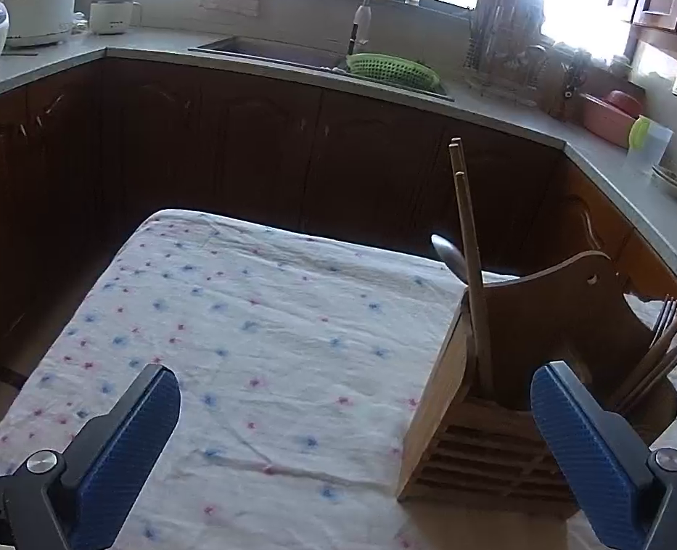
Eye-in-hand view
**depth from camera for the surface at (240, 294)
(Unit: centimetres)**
It's roughly 43 cm from the lens.

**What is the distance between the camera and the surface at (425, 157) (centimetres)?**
I'd estimate 122 cm.

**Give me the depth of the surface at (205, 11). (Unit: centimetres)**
Somewhere near 148 cm.

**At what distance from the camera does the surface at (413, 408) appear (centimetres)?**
Roughly 35 cm from the viewpoint.

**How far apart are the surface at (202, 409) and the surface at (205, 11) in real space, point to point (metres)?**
Just about 1.68 m.

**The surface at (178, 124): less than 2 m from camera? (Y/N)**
Y.

